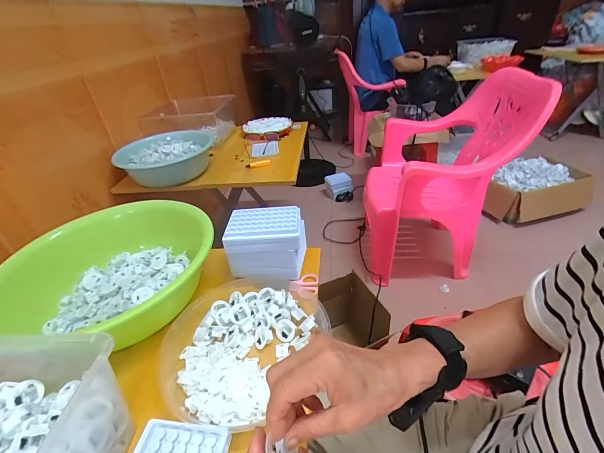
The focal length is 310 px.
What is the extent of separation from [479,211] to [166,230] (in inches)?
41.93

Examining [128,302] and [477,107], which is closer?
[128,302]

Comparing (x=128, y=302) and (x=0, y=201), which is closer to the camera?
(x=128, y=302)

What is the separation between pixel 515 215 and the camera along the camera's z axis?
4.632ft

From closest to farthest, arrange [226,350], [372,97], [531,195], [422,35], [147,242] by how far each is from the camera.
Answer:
[226,350] < [147,242] < [531,195] < [422,35] < [372,97]

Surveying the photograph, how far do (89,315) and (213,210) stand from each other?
75.3 centimetres

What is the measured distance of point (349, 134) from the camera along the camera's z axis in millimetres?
2549

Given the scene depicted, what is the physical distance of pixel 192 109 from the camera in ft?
4.019

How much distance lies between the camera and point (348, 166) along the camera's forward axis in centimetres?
214.2

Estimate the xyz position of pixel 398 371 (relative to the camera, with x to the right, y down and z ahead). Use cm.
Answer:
(7.9, 11.9, 25.1)

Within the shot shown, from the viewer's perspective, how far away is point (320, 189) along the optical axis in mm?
1836

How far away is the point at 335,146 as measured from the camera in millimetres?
2439

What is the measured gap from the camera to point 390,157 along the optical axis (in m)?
1.439

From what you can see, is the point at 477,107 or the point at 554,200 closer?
the point at 477,107

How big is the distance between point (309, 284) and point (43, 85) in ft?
2.339

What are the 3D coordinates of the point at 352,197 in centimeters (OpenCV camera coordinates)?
(28.4, -16.1, 172.8)

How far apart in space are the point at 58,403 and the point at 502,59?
2674 millimetres

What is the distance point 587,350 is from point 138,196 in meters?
1.048

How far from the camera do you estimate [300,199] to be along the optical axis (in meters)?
1.823

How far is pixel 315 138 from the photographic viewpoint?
238.6 cm

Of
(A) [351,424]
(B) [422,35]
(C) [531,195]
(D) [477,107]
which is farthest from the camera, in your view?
(B) [422,35]

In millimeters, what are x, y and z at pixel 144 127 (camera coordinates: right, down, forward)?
(-554, -349, 1076)

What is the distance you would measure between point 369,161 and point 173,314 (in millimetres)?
1823
